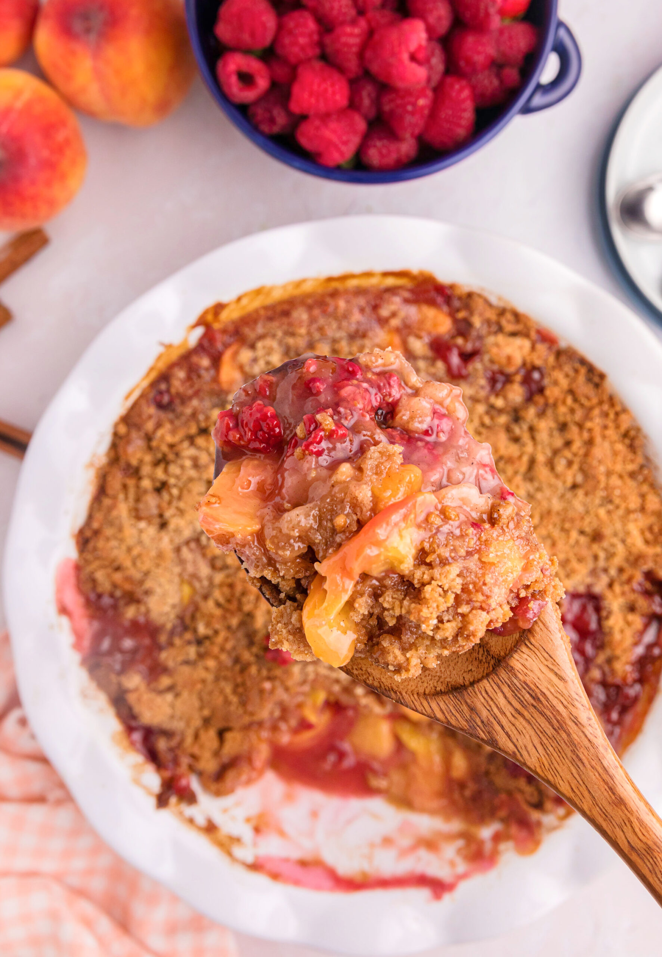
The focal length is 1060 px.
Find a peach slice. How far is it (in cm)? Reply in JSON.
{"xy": [394, 556], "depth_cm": 23.6}
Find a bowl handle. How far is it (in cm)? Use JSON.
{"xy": [562, 77], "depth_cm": 34.3}
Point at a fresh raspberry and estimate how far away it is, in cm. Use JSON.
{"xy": [451, 114], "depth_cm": 33.1}
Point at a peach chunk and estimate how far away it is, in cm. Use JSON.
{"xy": [235, 501], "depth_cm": 25.4}
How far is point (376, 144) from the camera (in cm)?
33.5
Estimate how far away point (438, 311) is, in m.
0.363
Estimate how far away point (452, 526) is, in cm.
24.3
